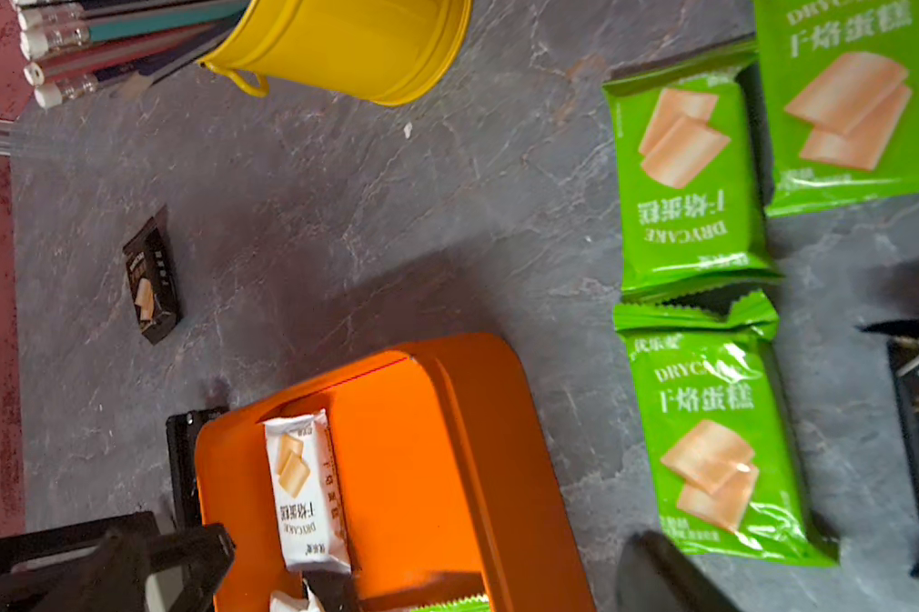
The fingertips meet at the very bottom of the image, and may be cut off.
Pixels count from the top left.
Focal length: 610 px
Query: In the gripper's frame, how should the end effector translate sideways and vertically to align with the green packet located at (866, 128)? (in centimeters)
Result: The gripper should go 14.1 centimeters to the right and 3.2 centimeters up.
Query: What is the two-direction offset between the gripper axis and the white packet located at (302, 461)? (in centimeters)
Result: The sideways and vertical offset from the gripper's axis to the white packet located at (302, 461) is 4.1 centimeters to the left and 17.5 centimeters down.
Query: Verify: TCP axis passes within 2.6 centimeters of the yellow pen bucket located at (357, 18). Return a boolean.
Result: False
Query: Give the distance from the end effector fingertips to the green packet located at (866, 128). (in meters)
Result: Looks like 0.181 meters.
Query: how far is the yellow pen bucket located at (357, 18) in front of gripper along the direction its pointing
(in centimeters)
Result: 20.2 centimeters.
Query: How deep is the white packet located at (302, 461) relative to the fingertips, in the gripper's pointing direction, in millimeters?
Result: 188 millimeters from the fingertips.
